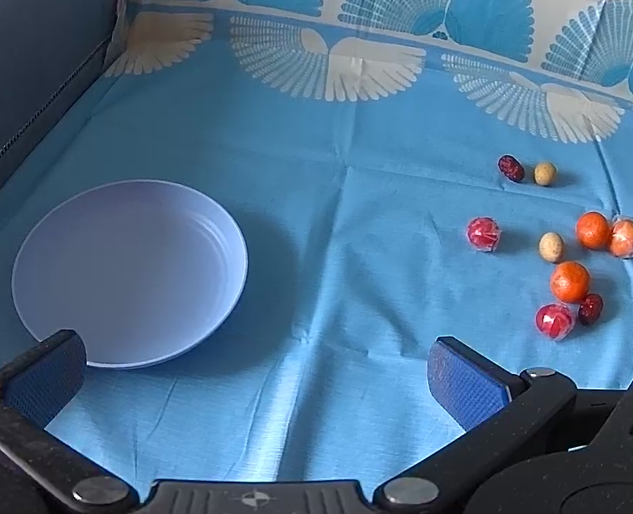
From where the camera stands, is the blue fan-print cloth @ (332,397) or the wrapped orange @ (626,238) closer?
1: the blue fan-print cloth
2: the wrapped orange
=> 1: the blue fan-print cloth
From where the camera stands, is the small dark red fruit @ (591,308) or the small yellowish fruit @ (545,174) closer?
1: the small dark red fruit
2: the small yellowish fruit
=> 1: the small dark red fruit
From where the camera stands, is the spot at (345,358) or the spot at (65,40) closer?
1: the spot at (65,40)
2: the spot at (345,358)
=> 2: the spot at (345,358)
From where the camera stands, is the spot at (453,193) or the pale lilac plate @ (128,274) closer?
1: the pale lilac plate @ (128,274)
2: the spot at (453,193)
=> 1: the pale lilac plate @ (128,274)
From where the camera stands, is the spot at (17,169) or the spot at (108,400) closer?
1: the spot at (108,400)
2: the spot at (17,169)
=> 1: the spot at (108,400)
